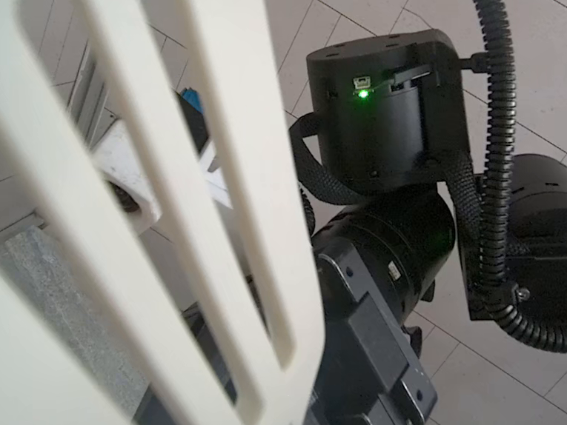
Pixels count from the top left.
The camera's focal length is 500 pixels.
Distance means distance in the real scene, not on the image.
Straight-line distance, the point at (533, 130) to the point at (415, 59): 0.39 m.
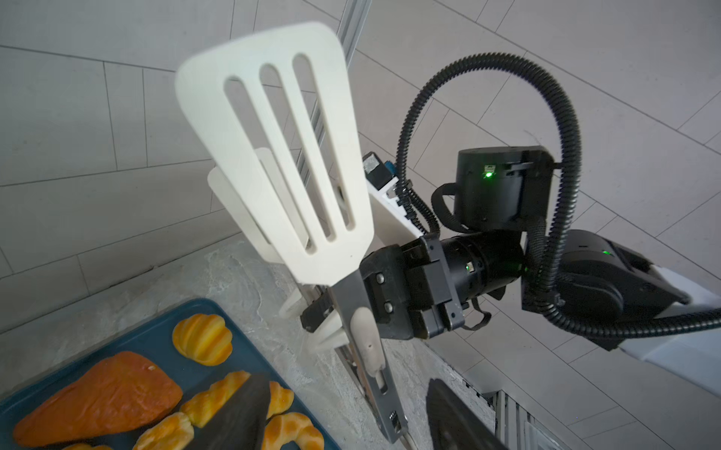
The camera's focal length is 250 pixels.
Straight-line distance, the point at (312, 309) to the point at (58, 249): 0.41 m.
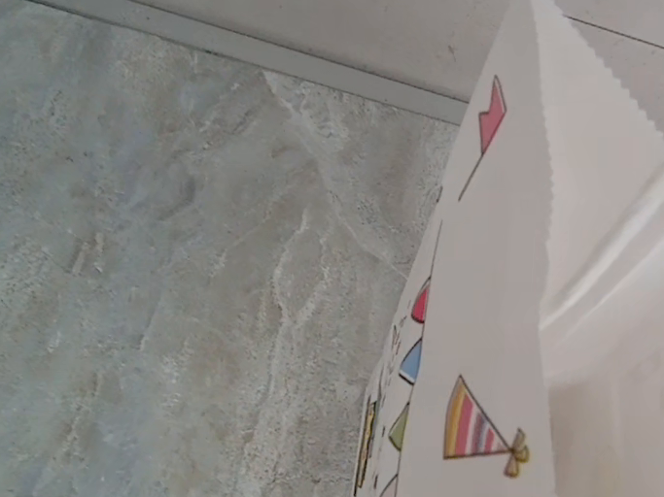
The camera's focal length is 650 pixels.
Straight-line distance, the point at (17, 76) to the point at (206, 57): 0.11 m.
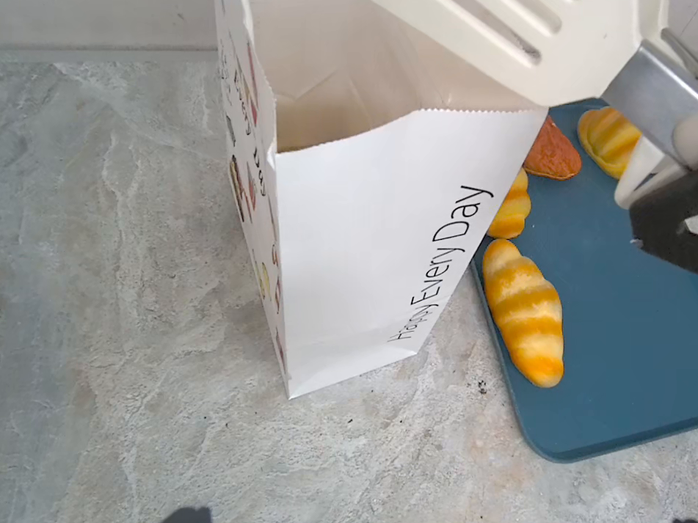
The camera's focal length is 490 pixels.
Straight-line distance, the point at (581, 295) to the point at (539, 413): 0.12 m.
